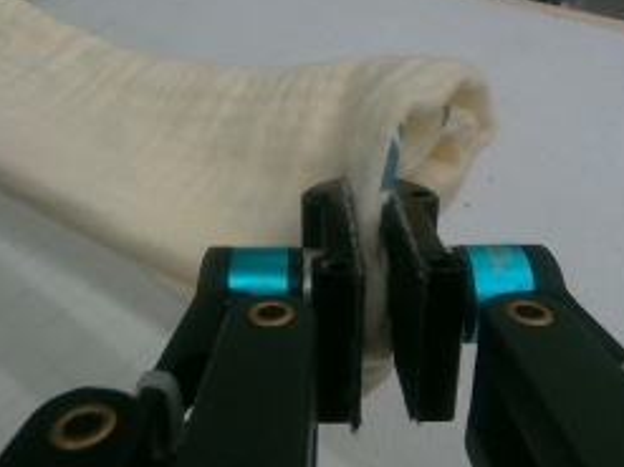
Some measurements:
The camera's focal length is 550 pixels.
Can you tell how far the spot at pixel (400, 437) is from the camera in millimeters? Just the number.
173
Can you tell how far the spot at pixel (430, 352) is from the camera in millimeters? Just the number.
81
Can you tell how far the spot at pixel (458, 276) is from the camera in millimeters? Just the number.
77
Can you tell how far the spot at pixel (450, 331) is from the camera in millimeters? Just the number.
80
